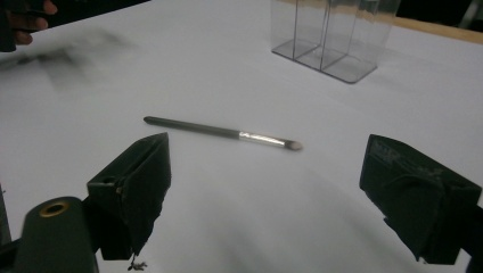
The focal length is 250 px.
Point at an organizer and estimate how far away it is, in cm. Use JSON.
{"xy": [330, 32], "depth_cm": 25.3}
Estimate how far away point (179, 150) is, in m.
0.22
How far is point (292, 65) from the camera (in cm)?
30.7
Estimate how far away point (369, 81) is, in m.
0.27
